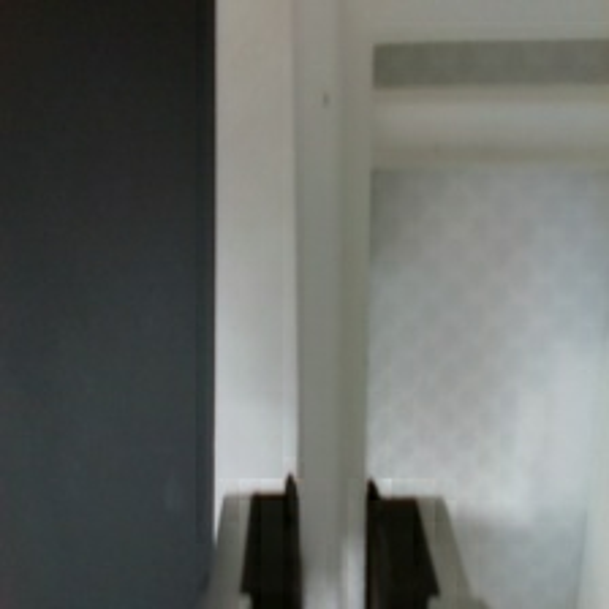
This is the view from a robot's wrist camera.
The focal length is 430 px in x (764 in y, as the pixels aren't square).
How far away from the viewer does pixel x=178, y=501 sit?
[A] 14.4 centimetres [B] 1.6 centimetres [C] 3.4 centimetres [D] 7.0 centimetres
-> A
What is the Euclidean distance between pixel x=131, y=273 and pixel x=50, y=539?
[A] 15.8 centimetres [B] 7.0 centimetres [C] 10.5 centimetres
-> B
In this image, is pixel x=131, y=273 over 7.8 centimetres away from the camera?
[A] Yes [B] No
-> A
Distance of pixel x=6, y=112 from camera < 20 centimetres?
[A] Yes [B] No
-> A
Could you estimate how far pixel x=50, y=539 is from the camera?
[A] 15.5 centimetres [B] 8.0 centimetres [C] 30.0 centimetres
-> A
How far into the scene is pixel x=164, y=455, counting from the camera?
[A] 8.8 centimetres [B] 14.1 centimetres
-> B
